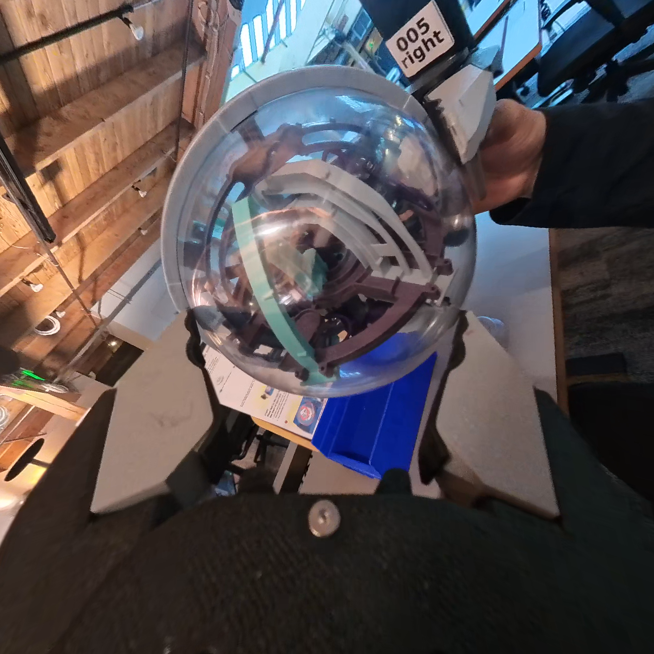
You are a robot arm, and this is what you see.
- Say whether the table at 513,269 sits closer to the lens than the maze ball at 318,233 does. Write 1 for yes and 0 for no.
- 0
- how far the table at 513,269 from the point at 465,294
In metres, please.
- 0.547 m
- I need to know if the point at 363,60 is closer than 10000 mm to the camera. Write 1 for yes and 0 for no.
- 1
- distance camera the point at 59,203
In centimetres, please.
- 348.3 cm
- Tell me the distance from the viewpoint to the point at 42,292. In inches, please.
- 162.6 in
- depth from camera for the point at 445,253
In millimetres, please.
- 116 mm
